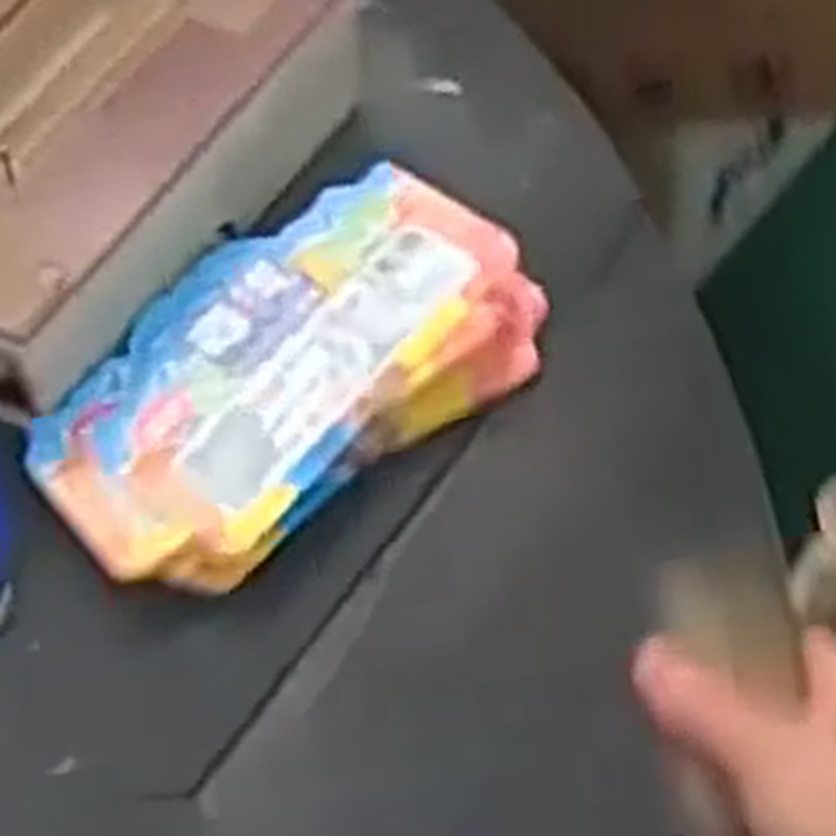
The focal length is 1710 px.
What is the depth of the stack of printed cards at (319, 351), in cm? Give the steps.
Endpoints: (68, 531), (503, 229)
True size ≈ 17.1 cm
Size in pixels = √((503 − 68)² + (531 − 229)²) = 530 px
Distance = focal length × true size ÷ size in pixels = 1710 × 17.1 ÷ 530 = 55.2 cm
